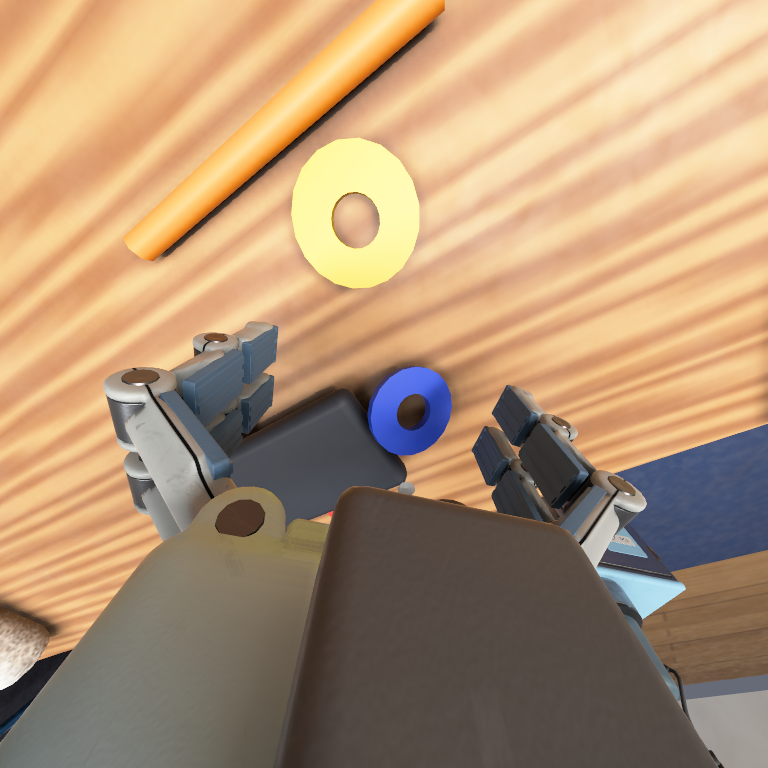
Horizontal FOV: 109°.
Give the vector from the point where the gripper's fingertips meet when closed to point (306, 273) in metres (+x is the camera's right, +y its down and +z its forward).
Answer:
(-0.047, -0.072, 0.013)

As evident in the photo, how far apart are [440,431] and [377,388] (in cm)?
5.9

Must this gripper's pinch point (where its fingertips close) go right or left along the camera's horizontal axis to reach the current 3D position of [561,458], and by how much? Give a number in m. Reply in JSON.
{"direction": "right", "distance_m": 0.063}

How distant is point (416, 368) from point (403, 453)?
0.193 feet

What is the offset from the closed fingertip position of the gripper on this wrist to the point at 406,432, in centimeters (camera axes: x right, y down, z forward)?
(1.4, 2.7, 3.3)

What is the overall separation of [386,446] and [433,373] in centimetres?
5.8

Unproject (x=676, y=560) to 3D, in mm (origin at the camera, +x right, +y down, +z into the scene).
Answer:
(1629, 983, 1512)

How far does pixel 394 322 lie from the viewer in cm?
17.5

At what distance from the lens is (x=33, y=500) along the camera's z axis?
26.8 centimetres

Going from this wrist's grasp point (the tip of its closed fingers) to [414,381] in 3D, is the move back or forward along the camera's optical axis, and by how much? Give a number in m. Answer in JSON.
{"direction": "forward", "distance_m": 0.028}

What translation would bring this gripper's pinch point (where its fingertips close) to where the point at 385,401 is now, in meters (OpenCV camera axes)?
(0.000, 0.005, 0.022)

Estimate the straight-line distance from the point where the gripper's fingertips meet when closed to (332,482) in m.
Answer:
0.094

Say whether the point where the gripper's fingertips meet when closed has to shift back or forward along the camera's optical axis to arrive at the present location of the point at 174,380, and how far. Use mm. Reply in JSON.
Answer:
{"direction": "back", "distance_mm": 73}

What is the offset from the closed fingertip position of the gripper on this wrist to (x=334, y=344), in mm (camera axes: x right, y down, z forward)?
(-34, -32, 33)

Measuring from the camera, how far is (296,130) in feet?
0.406

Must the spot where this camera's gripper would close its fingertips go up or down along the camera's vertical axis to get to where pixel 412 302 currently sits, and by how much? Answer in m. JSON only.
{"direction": "up", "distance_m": 0.056}

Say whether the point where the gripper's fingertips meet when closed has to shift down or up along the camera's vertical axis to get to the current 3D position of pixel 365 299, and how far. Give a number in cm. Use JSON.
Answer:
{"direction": "up", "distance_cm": 5.8}

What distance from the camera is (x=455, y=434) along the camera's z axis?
21.5 centimetres

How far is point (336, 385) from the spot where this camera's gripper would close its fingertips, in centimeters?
6.0

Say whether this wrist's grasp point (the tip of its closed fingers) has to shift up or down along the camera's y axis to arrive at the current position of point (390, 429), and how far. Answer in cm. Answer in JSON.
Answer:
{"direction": "down", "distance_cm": 2.4}
